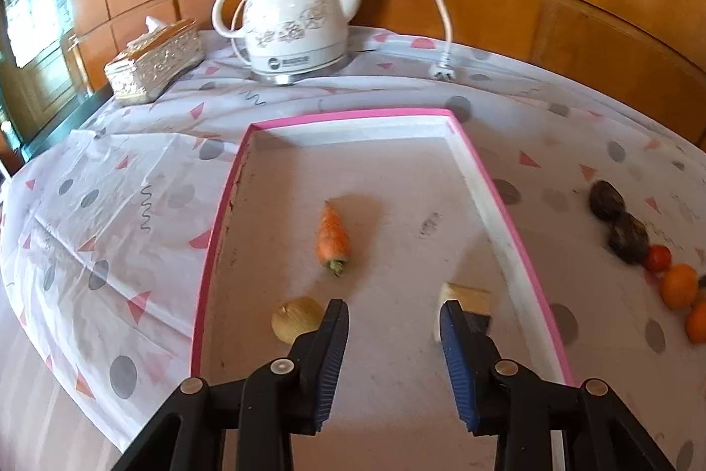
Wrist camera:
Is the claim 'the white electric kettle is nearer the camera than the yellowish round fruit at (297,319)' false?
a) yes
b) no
a) yes
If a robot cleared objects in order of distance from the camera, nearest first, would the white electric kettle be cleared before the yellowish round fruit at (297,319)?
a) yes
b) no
b) no
